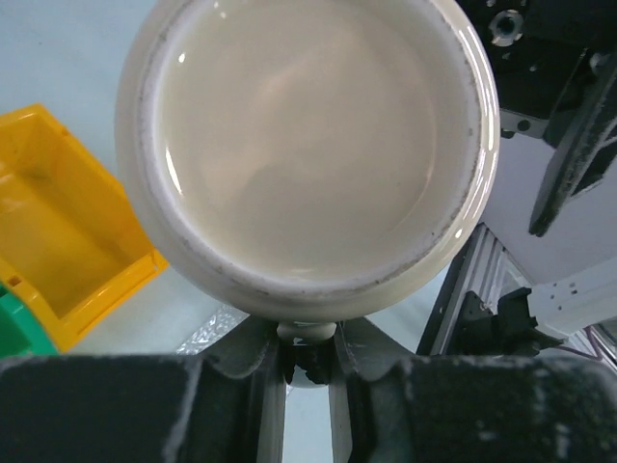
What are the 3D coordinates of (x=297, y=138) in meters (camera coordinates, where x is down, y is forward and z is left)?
(-0.021, 0.084, 0.003)

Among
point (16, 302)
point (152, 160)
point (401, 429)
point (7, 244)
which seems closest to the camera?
point (401, 429)

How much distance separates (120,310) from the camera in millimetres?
374

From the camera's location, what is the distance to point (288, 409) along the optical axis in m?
0.053

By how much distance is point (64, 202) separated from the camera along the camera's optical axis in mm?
382

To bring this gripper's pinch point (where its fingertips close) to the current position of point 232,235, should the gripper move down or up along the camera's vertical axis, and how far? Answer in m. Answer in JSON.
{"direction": "up", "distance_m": 0.017}

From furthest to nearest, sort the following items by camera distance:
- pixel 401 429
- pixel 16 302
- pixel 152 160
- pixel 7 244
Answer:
pixel 7 244 → pixel 16 302 → pixel 152 160 → pixel 401 429

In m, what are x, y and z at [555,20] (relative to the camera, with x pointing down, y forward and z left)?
(-0.097, 0.169, -0.111)

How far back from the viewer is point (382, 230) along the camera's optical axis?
3.34 inches

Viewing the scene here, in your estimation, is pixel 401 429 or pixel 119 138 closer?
pixel 401 429

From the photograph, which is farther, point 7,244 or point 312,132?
point 7,244

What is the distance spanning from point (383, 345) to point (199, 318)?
0.367 metres

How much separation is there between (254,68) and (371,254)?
0.159ft

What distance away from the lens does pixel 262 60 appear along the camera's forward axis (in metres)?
0.082

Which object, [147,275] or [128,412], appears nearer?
[128,412]

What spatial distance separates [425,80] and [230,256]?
5.7 centimetres

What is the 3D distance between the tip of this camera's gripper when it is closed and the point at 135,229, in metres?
0.274

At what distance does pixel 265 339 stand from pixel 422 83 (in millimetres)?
67

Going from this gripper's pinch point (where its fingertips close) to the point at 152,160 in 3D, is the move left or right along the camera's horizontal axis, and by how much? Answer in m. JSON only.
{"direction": "left", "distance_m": 0.032}

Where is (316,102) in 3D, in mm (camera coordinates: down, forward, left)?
(-29, 83, -1)

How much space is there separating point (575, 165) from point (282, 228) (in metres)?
0.118

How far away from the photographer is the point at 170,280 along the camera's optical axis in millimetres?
413

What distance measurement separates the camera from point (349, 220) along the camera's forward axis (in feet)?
0.278

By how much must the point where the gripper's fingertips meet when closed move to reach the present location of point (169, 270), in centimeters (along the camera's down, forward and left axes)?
(2.2, 26.7, 15.6)

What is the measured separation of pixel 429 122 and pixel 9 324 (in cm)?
33.3

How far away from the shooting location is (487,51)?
0.194m

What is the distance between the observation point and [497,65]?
0.195m
